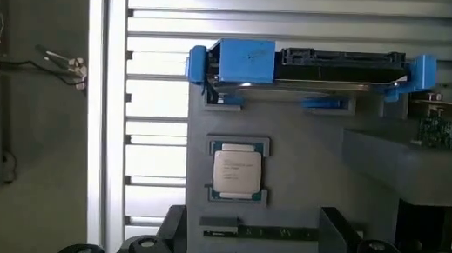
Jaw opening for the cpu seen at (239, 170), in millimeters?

43 mm.

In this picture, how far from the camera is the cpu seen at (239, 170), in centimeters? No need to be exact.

31 cm.

